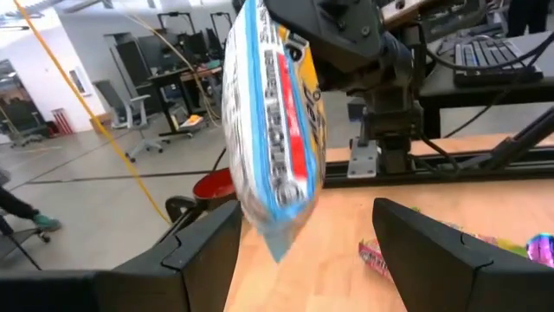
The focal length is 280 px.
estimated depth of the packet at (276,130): 0.113 m
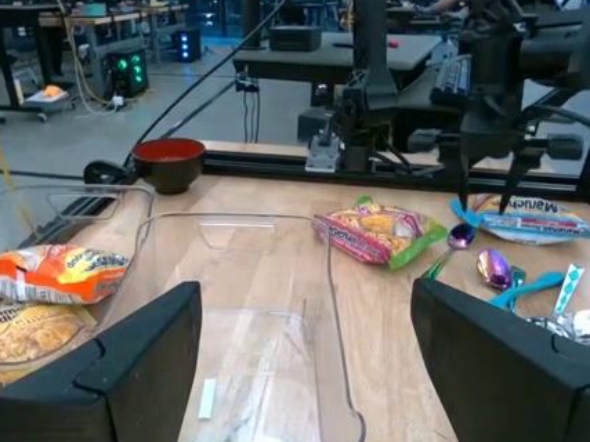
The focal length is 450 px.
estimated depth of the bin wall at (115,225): 0.601 m
